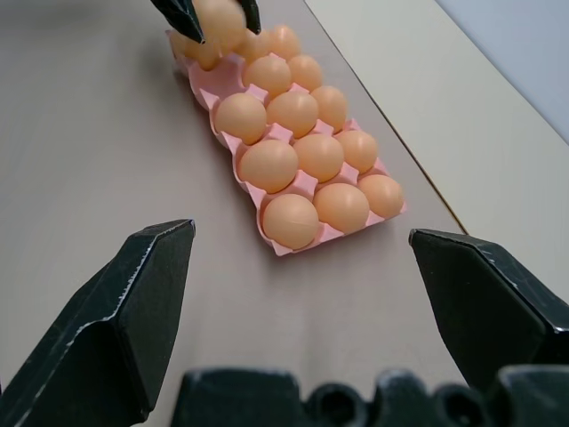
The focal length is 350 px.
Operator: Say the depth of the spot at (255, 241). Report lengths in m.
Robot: About 0.256m
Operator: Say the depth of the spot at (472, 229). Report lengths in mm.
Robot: About 348mm
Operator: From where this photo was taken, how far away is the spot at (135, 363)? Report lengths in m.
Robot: About 0.061m
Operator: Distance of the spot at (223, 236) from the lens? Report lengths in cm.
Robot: About 24.9cm
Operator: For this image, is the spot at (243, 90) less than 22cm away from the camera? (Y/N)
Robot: N
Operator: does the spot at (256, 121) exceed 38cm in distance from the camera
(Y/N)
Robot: N
